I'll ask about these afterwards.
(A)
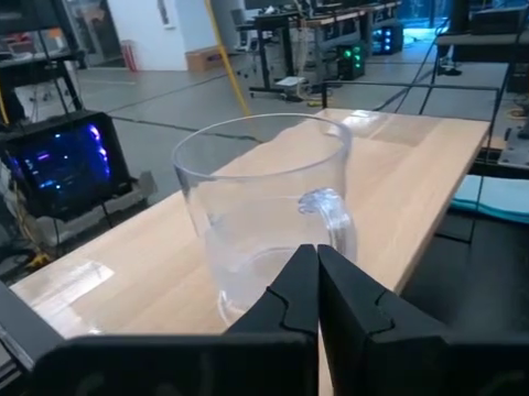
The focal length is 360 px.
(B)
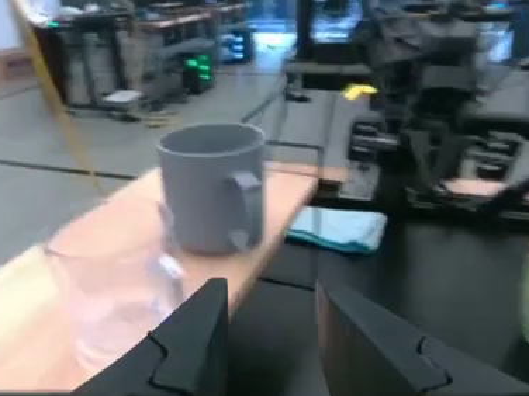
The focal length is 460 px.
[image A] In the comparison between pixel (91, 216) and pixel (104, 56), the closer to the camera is pixel (91, 216).
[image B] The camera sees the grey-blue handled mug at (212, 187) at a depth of 0.34 metres.
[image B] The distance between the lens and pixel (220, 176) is 0.33 metres.
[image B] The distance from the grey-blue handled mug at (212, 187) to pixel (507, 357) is 0.36 metres.
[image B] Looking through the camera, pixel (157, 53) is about 4.75 metres away.
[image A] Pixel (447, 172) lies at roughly 0.28 metres from the camera.
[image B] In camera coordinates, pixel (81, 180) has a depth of 3.07 metres.
